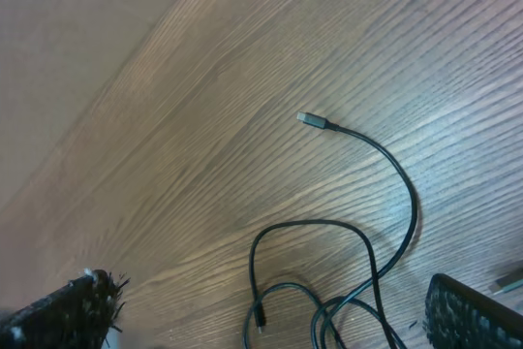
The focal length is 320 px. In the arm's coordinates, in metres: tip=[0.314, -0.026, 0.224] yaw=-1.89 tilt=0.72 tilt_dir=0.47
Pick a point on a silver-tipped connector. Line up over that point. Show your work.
Silver-tipped connector: pixel (309, 118)
Spot straight below the gripper: (407, 222)
Gap right in the picture: about -0.100 m
Gap up in the picture: about 0.108 m
Picture right, in the arm's axes = (cos(yaw), sin(yaw)) = (cos(-1.89), sin(-1.89)) = (-0.314, -0.949)
Picture up, in the arm's axes = (-sin(yaw), cos(yaw)) = (0.949, -0.314)
Move = gap right * picture right + gap up * picture up = -0.100 * (-0.314, -0.949) + 0.108 * (0.949, -0.314) = (0.134, 0.061) m
Target = tip + move = (0.314, -0.026) + (0.134, 0.061) = (0.448, 0.035) m
Length of the move = sqrt(0.134^2 + 0.061^2) = 0.147 m
Lined up already (within 0.02 m)? 0.147 >= 0.02, so no
